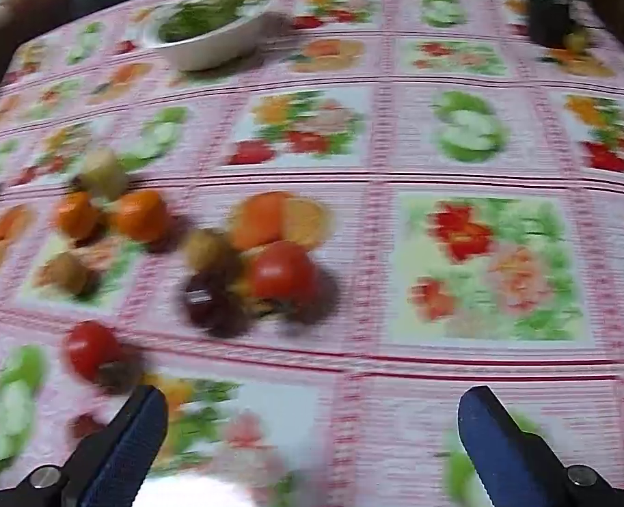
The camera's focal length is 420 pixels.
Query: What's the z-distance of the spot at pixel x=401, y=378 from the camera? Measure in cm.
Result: 17.1 cm, roughly.
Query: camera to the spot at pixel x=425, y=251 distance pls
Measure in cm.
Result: The depth is 21.8 cm.
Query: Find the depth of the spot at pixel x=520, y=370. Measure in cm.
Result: The spot at pixel x=520, y=370 sits about 16.1 cm away.
